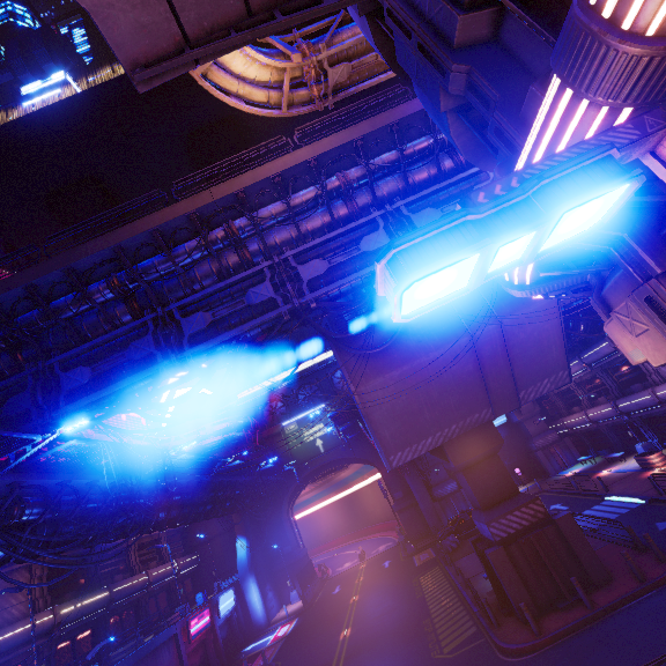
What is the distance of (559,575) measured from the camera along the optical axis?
1509 cm

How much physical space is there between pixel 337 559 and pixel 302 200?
58.6 m

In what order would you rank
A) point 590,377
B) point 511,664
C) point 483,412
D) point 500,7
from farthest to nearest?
point 590,377 → point 483,412 → point 511,664 → point 500,7

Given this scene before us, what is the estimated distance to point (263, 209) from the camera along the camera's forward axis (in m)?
14.9

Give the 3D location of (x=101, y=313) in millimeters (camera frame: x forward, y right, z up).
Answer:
(15329, -9507, 779)

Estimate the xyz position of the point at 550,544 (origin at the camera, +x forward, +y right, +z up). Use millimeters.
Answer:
(15592, 9304, -8999)

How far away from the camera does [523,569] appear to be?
15392mm

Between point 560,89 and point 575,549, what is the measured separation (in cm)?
1848

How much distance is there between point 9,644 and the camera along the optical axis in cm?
2167

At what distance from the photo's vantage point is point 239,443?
4106 centimetres

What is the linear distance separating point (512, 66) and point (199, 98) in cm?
6773

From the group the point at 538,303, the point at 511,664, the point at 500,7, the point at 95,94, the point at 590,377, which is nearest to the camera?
the point at 500,7

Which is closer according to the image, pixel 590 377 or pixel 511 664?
pixel 511 664

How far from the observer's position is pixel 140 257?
15.0 meters

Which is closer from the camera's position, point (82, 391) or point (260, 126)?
point (82, 391)

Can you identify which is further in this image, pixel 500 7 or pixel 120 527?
pixel 120 527

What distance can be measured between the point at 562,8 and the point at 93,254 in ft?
49.4

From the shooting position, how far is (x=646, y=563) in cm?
1469

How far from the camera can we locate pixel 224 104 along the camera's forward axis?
6032 cm

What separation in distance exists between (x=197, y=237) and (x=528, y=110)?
13236 millimetres

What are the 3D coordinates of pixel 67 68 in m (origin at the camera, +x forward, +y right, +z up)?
(78.04, -55.11, 54.92)

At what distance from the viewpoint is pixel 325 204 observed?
50.3ft

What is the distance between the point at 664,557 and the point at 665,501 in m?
7.75
